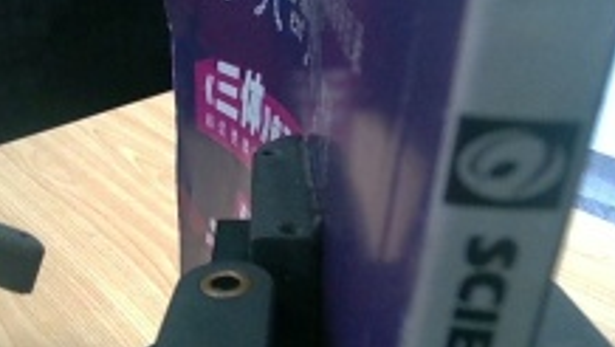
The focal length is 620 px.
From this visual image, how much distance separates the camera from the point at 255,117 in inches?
6.11

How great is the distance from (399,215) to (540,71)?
0.016 metres

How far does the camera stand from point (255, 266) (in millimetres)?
77

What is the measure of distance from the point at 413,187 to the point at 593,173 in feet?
6.398

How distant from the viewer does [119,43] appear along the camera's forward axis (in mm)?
1401

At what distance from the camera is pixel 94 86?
4.576 feet

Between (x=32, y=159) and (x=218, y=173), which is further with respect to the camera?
(x=32, y=159)

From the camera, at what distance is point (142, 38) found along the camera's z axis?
144.0 centimetres

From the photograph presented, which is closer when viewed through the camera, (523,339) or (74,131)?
(523,339)

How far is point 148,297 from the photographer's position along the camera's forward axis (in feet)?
1.256

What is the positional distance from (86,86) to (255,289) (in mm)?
1415

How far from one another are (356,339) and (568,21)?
0.038 meters

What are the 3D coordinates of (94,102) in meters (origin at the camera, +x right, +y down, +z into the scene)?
(-0.501, -0.166, 1.415)

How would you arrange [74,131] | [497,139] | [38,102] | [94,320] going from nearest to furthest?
[497,139] → [94,320] → [74,131] → [38,102]

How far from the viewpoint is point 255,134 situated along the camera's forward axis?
15.9 centimetres

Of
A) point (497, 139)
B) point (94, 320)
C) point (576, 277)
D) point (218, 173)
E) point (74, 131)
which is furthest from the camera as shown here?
point (74, 131)

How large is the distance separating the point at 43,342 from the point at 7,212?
0.149 m

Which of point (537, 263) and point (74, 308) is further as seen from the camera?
point (74, 308)

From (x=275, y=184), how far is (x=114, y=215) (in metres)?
0.392

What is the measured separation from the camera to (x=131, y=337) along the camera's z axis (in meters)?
0.354

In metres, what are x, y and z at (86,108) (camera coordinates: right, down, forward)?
(-0.518, -0.152, 1.405)

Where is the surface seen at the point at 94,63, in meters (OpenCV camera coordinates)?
(-0.487, -0.252, 1.371)

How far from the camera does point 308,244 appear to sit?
8.1cm
